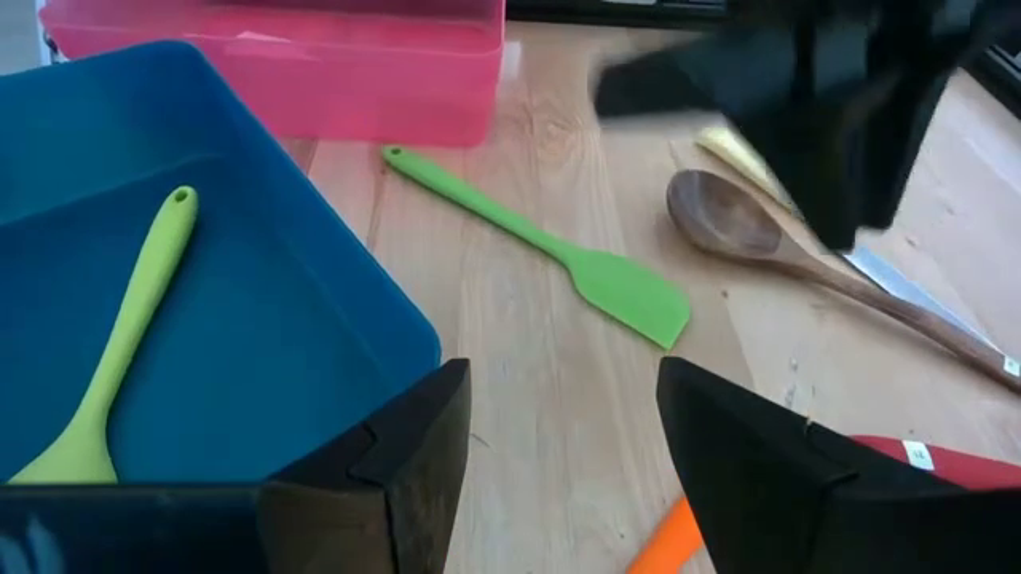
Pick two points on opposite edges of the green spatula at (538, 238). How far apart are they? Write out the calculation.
True size ≈ 20.5 cm
Opposite edges: (386, 147), (684, 326)
Size in pixels = √((684 - 386)² + (326 - 147)²) = 348 px
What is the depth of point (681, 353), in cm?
25.2
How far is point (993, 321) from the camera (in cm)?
27.9
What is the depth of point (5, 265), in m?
0.25
